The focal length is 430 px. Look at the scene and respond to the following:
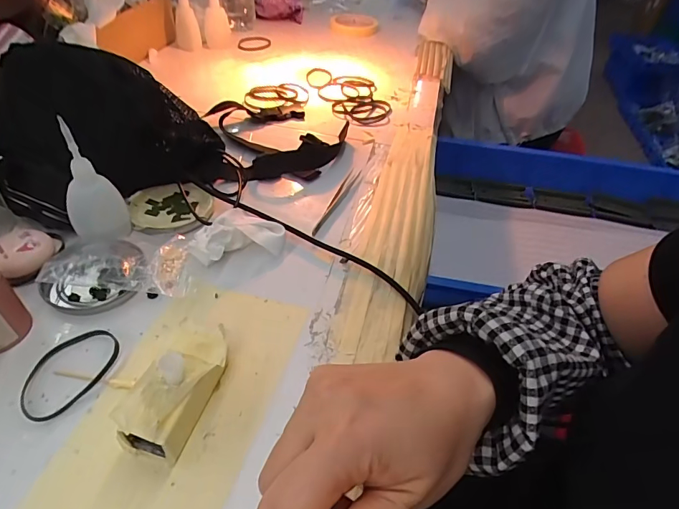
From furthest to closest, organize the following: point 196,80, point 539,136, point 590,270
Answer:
point 539,136
point 196,80
point 590,270

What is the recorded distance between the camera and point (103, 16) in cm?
58.9

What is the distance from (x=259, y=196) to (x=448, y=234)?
0.36m

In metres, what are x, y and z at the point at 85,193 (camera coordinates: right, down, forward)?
(-0.212, -0.051, 0.357)

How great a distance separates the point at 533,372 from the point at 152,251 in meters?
0.31

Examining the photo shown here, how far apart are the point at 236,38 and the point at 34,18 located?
0.36 m

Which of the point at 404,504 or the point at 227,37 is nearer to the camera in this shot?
the point at 404,504

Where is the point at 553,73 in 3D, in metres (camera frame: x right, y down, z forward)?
(0.477, -0.403, 0.955)

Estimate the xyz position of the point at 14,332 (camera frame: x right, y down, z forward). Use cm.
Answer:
(-23.4, 5.6, 30.7)

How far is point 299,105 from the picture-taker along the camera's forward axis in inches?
23.89

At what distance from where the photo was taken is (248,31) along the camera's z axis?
87.3 cm

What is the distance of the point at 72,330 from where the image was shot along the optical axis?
32.2cm

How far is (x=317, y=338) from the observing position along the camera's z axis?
335 millimetres

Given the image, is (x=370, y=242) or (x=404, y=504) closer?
(x=404, y=504)

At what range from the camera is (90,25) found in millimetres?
559

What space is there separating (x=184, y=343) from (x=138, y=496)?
9.1 centimetres

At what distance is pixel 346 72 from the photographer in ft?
2.63

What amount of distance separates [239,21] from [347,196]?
1.986ft

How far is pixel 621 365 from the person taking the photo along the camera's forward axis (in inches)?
12.09

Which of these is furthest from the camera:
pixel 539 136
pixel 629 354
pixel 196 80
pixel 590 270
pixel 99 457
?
pixel 539 136

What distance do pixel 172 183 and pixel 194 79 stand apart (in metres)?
0.36

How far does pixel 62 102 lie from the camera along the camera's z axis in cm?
40.0

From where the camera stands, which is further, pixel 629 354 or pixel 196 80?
pixel 196 80
